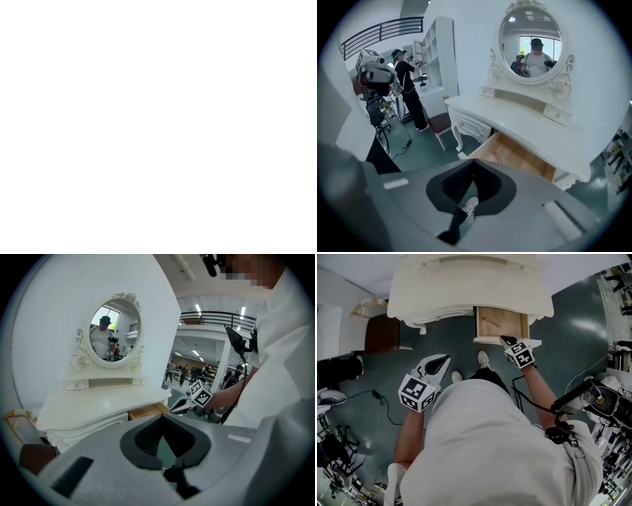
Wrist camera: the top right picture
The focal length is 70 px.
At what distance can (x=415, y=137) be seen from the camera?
4.229 feet

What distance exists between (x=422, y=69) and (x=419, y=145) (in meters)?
1.944

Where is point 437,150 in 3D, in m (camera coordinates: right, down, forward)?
(-0.616, 0.416, 1.090)

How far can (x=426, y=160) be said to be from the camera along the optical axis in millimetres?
943

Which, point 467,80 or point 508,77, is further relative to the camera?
point 467,80

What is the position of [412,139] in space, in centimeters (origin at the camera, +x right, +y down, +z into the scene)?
(-130.7, 30.7, 124.9)

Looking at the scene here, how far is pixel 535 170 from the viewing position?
26.4cm

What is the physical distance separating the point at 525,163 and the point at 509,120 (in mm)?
231

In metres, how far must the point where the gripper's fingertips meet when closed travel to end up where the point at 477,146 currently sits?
1.076

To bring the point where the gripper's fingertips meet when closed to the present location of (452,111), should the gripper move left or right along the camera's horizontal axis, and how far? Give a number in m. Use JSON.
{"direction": "left", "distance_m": 0.171}

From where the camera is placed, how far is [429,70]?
1.218 m

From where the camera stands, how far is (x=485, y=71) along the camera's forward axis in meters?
0.699

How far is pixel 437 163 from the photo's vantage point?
3.031ft

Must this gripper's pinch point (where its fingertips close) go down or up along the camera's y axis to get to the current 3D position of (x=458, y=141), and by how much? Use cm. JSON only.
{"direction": "down", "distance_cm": 17.7}

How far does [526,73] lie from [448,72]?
1043 millimetres

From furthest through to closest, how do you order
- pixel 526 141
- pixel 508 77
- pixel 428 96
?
pixel 428 96 > pixel 508 77 > pixel 526 141

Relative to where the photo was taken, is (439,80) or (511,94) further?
(439,80)

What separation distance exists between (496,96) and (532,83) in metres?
0.313

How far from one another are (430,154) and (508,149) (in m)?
1.160

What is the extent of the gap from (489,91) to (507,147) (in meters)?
0.480

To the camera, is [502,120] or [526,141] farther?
[502,120]

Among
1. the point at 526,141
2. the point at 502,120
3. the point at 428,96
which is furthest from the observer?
the point at 428,96

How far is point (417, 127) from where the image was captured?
1.412m

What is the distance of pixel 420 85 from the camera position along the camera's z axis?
5.439ft

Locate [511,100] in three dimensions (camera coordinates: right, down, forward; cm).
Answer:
(30.2, -20.8, 57.6)

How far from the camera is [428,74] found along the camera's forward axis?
135.6 cm

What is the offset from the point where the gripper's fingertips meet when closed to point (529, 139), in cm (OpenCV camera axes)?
(21.7, 0.6, 14.0)
